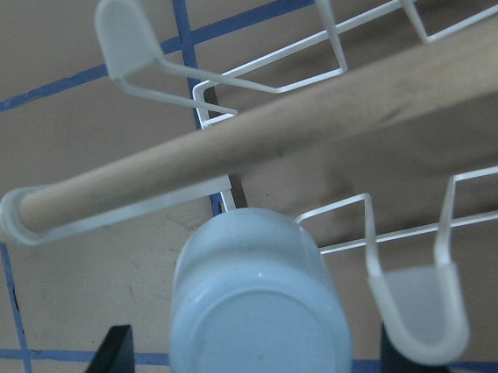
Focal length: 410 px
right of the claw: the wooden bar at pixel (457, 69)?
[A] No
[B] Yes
[B]

